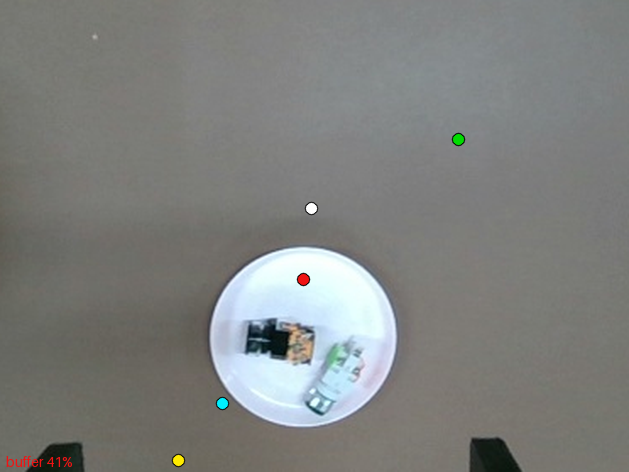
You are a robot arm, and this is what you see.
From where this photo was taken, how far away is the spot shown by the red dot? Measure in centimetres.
65.9cm

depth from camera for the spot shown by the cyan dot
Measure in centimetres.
68.3cm

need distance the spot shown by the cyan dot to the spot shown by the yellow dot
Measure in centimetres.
7.8cm

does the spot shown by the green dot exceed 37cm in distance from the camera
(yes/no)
yes

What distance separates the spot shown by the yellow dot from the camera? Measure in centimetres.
69.1cm

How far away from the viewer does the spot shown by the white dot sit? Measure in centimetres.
65.5cm

